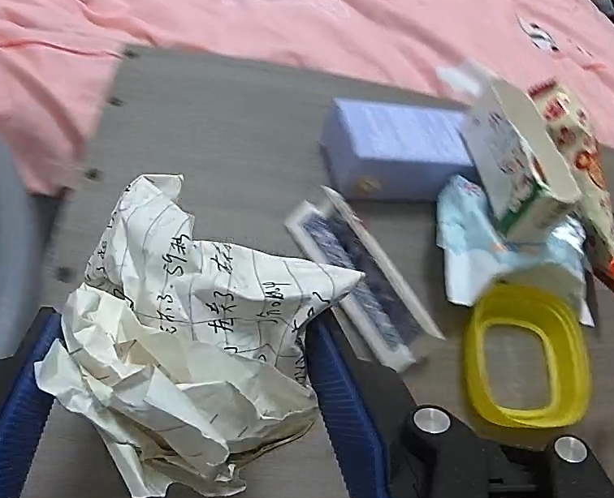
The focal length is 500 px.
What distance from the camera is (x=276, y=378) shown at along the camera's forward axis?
104 millimetres

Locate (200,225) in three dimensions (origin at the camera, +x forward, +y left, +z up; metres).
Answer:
(0.226, 0.049, 0.011)

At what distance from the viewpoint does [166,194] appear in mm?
124

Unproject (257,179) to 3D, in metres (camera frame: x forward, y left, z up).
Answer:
(0.251, 0.025, 0.035)

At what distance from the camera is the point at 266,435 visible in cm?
10.2

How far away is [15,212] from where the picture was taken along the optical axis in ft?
0.580

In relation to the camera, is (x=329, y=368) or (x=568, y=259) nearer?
(x=329, y=368)

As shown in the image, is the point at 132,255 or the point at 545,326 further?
the point at 545,326

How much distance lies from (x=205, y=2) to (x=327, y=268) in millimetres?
472

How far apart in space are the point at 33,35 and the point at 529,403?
1.596 feet

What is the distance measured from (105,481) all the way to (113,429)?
0.086 metres

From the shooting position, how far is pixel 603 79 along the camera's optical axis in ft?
2.101

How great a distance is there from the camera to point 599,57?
67.0cm

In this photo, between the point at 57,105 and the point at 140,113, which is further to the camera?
the point at 57,105

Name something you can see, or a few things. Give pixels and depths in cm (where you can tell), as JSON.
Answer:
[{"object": "card box", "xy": [361, 278]}, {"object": "lilac box", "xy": [402, 148], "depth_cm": 24.7}, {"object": "yellow oval ring", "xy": [528, 367]}, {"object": "small carton", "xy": [524, 165], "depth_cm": 21.3}, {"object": "grey table", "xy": [199, 132], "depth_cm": 25.9}]

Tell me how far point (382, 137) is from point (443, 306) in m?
0.088

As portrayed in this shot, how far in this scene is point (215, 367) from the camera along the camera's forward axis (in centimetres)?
9.8

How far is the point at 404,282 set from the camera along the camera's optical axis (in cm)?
21.8
